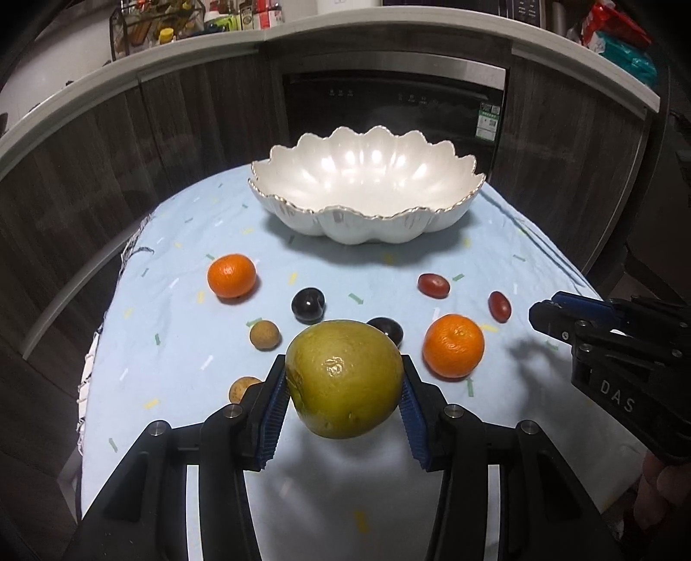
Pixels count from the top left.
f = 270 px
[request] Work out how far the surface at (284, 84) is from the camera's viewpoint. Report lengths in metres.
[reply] 0.571 metres or so.
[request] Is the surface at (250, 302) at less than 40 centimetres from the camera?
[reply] Yep
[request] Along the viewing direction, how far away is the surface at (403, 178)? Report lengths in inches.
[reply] Somewhere near 14.4 inches.
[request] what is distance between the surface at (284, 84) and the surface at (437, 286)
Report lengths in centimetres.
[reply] Just about 73.4 centimetres.
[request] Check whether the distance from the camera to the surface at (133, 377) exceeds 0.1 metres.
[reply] Yep
